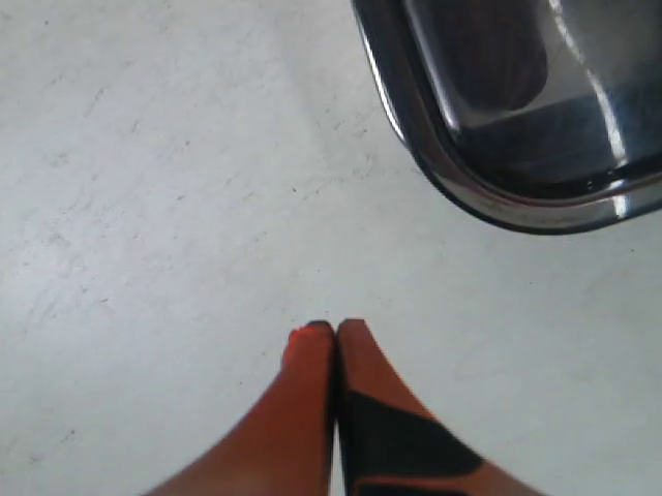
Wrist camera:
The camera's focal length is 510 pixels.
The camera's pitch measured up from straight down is 14 degrees.
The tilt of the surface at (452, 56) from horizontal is 1 degree.
